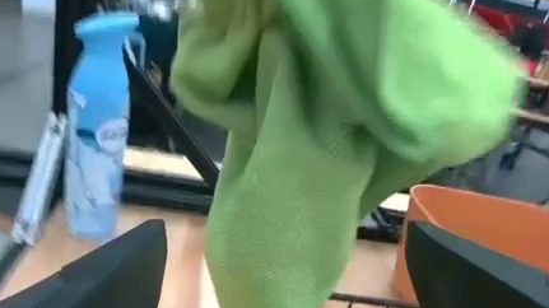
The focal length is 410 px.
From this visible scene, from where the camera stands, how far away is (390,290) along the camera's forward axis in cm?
48.7

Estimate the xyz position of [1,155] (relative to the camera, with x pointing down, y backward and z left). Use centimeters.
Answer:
(0.2, -52.5, 36.3)

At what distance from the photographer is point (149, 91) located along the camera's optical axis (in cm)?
47.5

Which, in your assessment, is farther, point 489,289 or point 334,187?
point 334,187

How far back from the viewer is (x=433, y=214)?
0.508 m

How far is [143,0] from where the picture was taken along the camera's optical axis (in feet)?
7.503

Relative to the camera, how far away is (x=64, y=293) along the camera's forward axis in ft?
0.204

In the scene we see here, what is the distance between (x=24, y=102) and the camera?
8.964 feet

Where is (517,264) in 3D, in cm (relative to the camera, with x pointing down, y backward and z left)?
(2.1, -8.1, -4.6)

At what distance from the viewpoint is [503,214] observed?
0.520 m

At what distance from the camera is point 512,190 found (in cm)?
348.6

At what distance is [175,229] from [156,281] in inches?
16.46

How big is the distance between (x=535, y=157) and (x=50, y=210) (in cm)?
437.9

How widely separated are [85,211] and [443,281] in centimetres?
41.0

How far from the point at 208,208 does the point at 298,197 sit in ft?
1.398

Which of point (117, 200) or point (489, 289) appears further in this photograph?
point (117, 200)

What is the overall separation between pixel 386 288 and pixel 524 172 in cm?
398.8

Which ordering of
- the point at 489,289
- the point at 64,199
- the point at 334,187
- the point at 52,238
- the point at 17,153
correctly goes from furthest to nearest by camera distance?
the point at 17,153 → the point at 64,199 → the point at 52,238 → the point at 334,187 → the point at 489,289

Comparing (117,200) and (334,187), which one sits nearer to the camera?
(334,187)

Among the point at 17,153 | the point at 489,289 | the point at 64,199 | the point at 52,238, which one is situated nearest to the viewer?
the point at 489,289

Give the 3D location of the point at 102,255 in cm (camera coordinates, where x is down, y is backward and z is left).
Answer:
(2.0, -7.8, 3.4)

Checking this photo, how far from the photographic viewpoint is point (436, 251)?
0.092m

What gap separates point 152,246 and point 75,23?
40.5cm
